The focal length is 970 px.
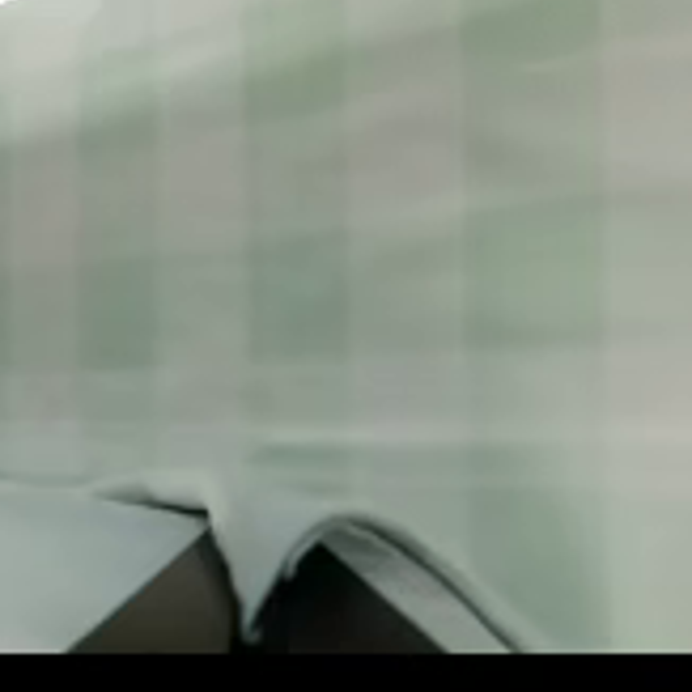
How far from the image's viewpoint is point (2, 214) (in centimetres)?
39.3

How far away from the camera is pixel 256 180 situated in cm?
33.1

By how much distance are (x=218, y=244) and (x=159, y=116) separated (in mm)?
57

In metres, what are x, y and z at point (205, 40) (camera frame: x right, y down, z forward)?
(-0.050, -0.109, 0.344)

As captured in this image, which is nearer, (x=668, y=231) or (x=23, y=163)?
(x=668, y=231)

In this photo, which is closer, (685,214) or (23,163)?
(685,214)

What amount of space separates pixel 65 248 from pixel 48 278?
0.047 ft

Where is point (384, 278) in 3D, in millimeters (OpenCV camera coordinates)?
(12, -21, 306)

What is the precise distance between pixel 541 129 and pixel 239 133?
0.105 meters

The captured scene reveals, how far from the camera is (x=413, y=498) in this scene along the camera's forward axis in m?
0.297

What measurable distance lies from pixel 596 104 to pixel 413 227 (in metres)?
0.062

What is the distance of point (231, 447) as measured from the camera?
331 mm

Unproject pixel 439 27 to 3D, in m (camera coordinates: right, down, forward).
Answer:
(0.028, -0.097, 0.301)

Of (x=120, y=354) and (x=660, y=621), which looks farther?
(x=120, y=354)

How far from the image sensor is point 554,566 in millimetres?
275

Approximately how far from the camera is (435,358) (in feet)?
0.975

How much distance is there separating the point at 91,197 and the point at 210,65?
0.070 meters

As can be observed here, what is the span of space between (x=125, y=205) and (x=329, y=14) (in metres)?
0.103

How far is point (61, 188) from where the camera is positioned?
377mm

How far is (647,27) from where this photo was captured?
27.2cm

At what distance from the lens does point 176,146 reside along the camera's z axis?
1.145 feet
